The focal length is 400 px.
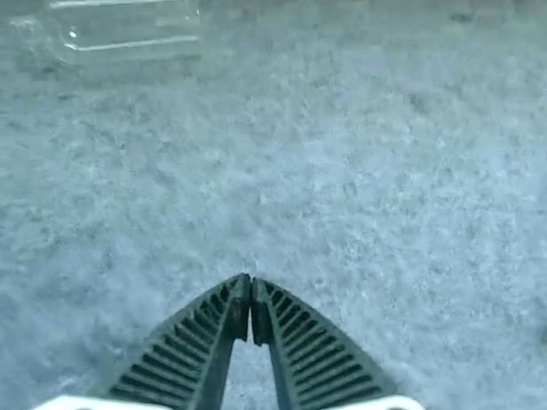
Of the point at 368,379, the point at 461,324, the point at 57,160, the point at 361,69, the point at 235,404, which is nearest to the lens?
the point at 368,379

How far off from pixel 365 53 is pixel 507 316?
197 mm

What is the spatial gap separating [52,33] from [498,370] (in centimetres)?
33.8

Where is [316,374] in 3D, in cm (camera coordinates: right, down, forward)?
(0.9, 3.7, 8.7)

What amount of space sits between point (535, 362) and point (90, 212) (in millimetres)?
236

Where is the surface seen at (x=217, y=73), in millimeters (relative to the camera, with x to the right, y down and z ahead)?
(-38, -89, 271)

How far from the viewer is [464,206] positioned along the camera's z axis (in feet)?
0.764

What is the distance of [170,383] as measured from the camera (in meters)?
0.084

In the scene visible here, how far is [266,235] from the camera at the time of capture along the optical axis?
214 mm

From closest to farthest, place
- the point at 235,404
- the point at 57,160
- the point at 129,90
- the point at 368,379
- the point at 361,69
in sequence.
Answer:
the point at 368,379
the point at 235,404
the point at 57,160
the point at 129,90
the point at 361,69

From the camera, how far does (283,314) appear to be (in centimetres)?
10.8

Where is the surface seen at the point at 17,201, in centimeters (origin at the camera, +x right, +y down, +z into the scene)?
(-13.4, -0.2, 21.3)

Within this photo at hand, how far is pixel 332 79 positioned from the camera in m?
0.277

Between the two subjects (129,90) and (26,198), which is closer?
(26,198)

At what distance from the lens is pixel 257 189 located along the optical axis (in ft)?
0.748

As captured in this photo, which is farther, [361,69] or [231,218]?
[361,69]

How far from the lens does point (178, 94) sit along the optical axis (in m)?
0.259

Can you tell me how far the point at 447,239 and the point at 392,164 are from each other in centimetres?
5.5

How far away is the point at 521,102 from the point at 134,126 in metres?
0.262

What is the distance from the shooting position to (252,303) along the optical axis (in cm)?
12.1

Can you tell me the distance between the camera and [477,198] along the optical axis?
0.776 feet

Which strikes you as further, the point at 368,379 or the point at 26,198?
the point at 26,198

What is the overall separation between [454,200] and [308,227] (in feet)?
0.295
